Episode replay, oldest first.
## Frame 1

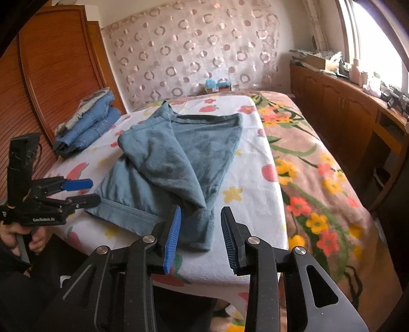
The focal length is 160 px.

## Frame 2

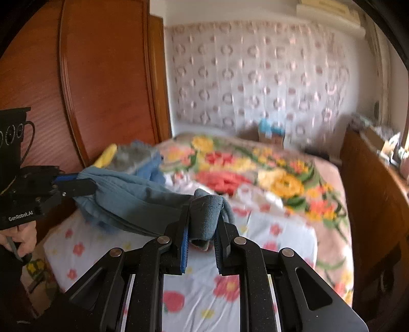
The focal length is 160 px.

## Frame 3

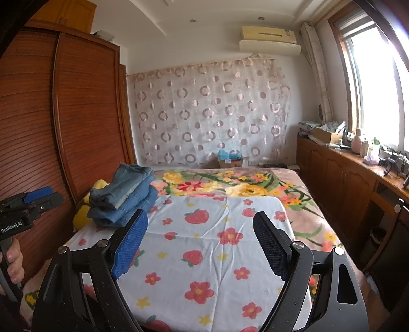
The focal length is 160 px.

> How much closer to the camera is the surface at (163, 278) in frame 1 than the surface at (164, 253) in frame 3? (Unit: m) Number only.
0.223
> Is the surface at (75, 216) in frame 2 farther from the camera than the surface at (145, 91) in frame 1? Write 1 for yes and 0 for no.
0
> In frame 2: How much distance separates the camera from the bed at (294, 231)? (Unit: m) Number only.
0.317
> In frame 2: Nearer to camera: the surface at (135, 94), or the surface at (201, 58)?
surface at (135, 94)
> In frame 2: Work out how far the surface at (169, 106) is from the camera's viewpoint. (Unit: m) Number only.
2.218
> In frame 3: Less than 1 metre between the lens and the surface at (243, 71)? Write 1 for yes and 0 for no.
0
